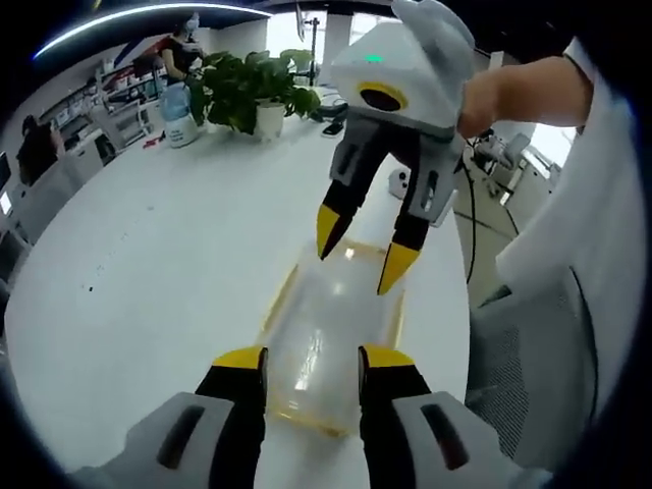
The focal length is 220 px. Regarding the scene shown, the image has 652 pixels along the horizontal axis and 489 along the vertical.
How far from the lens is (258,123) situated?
1.604 ft

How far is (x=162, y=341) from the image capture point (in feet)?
0.628

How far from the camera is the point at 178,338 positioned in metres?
0.199

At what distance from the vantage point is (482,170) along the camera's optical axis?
2469 millimetres

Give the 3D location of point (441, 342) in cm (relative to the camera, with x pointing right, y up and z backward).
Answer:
(15.4, -12.4, -22.8)

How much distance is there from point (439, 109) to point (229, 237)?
0.309 meters

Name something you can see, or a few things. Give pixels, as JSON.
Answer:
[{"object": "clear container", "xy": [331, 336]}]

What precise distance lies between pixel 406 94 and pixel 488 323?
1.008 feet

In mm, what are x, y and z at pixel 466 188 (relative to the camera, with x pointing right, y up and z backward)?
(1741, 701, -2126)

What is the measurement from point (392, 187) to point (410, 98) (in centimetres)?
35.2

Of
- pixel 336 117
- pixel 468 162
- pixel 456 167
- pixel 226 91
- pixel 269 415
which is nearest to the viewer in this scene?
pixel 456 167

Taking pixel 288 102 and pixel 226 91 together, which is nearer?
pixel 226 91

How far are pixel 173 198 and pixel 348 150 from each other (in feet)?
1.273

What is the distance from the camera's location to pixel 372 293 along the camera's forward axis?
0.271 meters

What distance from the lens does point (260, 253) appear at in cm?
29.6

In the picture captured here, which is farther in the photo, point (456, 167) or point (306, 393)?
point (306, 393)

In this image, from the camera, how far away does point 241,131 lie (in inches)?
20.34

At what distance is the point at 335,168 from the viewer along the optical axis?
0.171m
